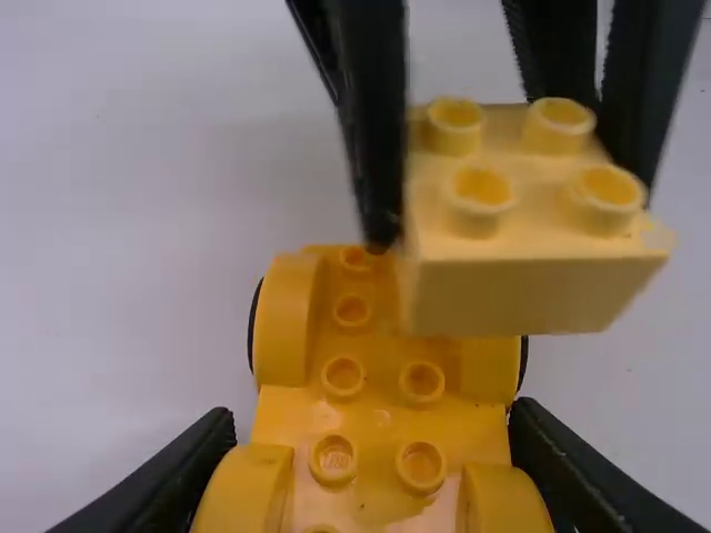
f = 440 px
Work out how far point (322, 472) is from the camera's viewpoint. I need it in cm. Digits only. 7.6
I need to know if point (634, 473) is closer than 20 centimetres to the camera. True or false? True
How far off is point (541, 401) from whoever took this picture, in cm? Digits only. 11.2
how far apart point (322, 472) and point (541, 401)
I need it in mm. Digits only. 64
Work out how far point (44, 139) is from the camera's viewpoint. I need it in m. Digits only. 0.180
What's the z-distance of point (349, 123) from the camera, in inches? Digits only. 2.4
